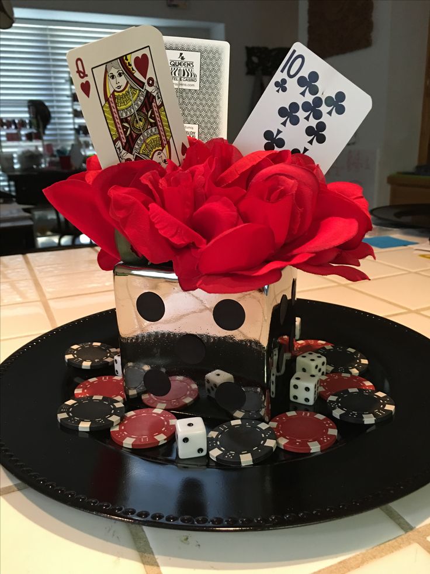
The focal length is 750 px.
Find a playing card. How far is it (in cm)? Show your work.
Position in the image: (129, 97)
Edges: (108, 36), (163, 165)
Size in pixels = √((163 − 108)² + (165 − 36)²) = 140 px
Actual size ≈ 8.3 cm
Depth = focal length × actual size / size in pixels = 750 × 8.3 / 140 = 44.5 cm
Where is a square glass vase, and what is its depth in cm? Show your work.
Position in the image: (204, 328)
Edges: (117, 309), (283, 347)
Size in pixels = √((283 − 117)² + (347 − 309)²) = 170 px
Actual size ≈ 10.5 cm
Depth = focal length × actual size / size in pixels = 750 × 10.5 / 170 = 46.3 cm
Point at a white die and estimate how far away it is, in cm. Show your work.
Position in the image: (191, 437)
Edges: (189, 418), (192, 457)
Size in pixels = √((192 − 189)² + (457 − 418)²) = 39 px
Actual size ≈ 2.2 cm
Depth = focal length × actual size / size in pixels = 750 × 2.2 / 39 = 42.3 cm
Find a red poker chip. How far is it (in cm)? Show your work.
Position in the image: (144, 428)
Edges: (110, 435), (175, 422)
Size in pixels = √((175 − 110)² + (435 − 422)²) = 66 px
Actual size ≈ 3.9 cm
Depth = focal length × actual size / size in pixels = 750 × 3.9 / 66 = 44.3 cm
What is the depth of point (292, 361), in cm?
52.0
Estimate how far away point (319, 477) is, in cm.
39.4
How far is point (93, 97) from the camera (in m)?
0.436
